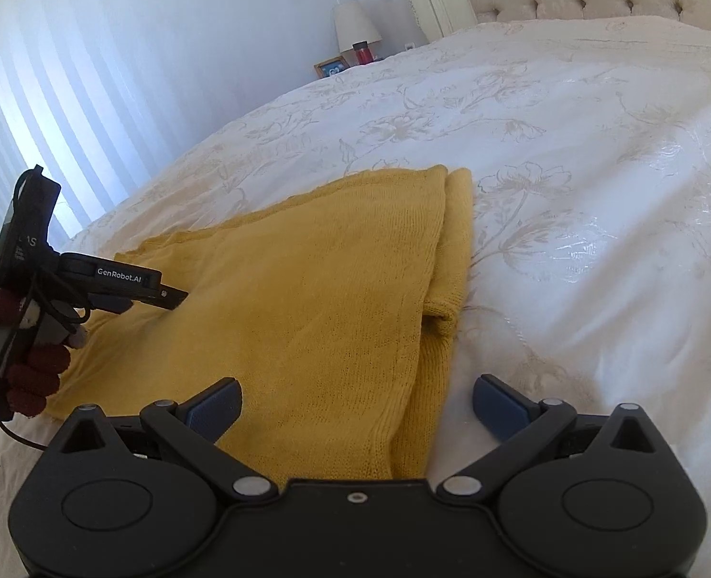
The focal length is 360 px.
Would you say the surface at column 612, row 102 sits under 110 mm away from the camera? (Y/N)
=> N
Quick one: depth of the surface at column 248, row 250 (millimetres)?
=> I'd say 264 mm.
I'd like the distance from the camera to the surface at column 612, row 51. In millimetres, please.
=> Close to 386 mm.
Can you see whether the surface at column 412, row 418 or the surface at column 554, row 433 is farther from the camera?
=> That would be the surface at column 412, row 418.
If I drew a straight line from the surface at column 412, row 418 to the surface at column 370, row 404, how long would it be (millimetres)?
=> Somewhere around 17 mm.
What's the depth to the surface at column 310, row 4 (millimetres)?
=> That's 1402 mm.
What's the z-distance of the surface at column 370, row 404 from the camera (millimetres)?
=> The surface at column 370, row 404 sits about 131 mm away.
How far from the surface at column 310, row 4 is the surface at column 554, row 433 (millimetres)?
=> My estimate is 2035 mm.
